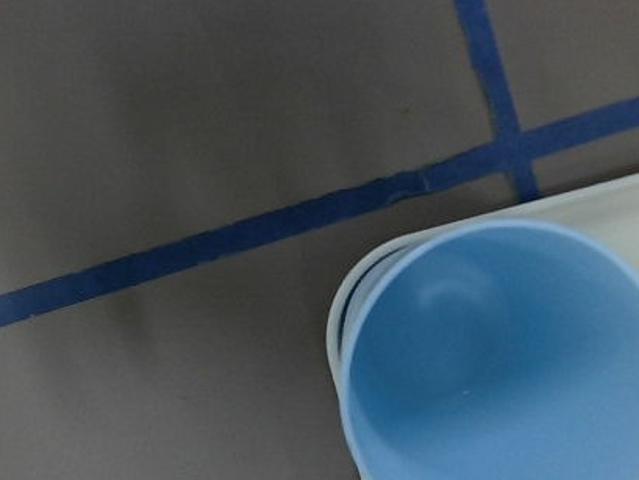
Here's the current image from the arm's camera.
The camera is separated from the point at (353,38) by 22.1 cm.
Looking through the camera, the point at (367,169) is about 22.5 cm away.
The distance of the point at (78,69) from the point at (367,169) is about 9.2 cm.
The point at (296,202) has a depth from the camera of 22.5 cm.
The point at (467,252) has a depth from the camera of 22.6 cm.
